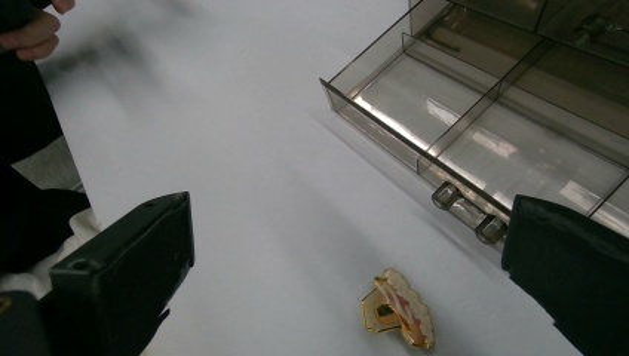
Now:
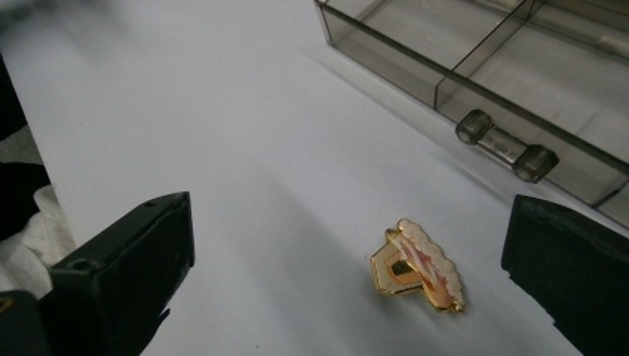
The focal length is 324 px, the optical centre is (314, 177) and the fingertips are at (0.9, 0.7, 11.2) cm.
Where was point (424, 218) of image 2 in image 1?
[406, 268]
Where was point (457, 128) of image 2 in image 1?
[433, 196]
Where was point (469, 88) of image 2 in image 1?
[440, 167]
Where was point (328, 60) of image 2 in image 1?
[332, 123]
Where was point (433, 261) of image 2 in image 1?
[411, 305]
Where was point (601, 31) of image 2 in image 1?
[554, 112]
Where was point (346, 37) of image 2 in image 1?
[346, 109]
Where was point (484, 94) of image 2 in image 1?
[451, 173]
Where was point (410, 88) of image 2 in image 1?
[399, 154]
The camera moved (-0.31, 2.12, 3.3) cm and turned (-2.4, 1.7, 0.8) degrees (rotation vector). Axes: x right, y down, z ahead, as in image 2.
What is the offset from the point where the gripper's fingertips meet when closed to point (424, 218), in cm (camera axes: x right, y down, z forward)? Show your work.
In image 1: (406, 268)
Lens distortion: small
Without the rotation = (406, 268) rotated by (2.4, -1.7, -0.8) degrees = (396, 252)
Parallax in y = 252 - 218 = 34 px
Pixels from centre = 252 - 177 = 75 px
Depth = (focal length * move down - pixels from centre * move ahead) / parallax = (324 * 2.12 - 75 * 3.3) / 34 = (686.88 - 247.5) / 34 = 439.38 / 34 = 12.9 cm
Right of the camera = (x - centre x) * depth / focal length = (424 - 314) * 12.9 / 324 = 4.4 cm
Down from the camera = (y - centre y) * depth / focal length = (218 - 177) * 12.9 / 324 = 1.6 cm
From the fingertips = (right, down, depth) - fingertips = (4.4, 1.6, 12.9) - (0.9, 0.7, 11.2) = (3.5, 0.9, 1.7) cm
If I closed now, would that point be between the fingertips? maybe
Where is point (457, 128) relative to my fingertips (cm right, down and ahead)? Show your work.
In image 1: (433, 196)
Lens distortion: small
Without the rotation = (433, 196) rotated by (2.4, -1.7, -0.8) degrees = (422, 181)
Parallax in y = 181 - 128 = 53 px
Pixels from centre = 181 - 177 = 4 px
Depth = (focal length * move down - pixels from centre * move ahead) / parallax = (324 * 2.12 - 4 * 3.3) / 53 = (686.88 - 13.2) / 53 = 673.68 / 53 = 12.7 cm
Right of the camera = (x - centre x) * depth / focal length = (457 - 314) * 12.7 / 324 = 5.6 cm
Down from the camera = (y - centre y) * depth / focal length = (128 - 177) * 12.7 / 324 = -1.9 cm
From the fingertips = (right, down, depth) - fingertips = (5.6, -1.9, 12.7) - (0.9, 0.7, 11.2) = (4.7, -2.6, 1.5) cm
If I closed now, would that point be between the fingertips? no
